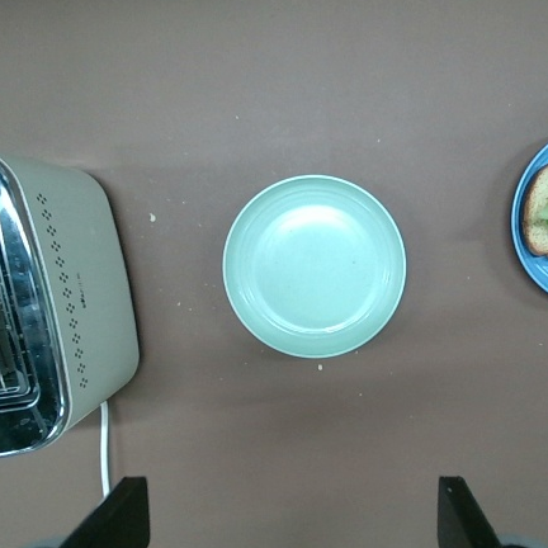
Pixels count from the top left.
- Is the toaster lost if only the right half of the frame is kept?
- yes
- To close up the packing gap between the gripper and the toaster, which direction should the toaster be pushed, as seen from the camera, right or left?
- right
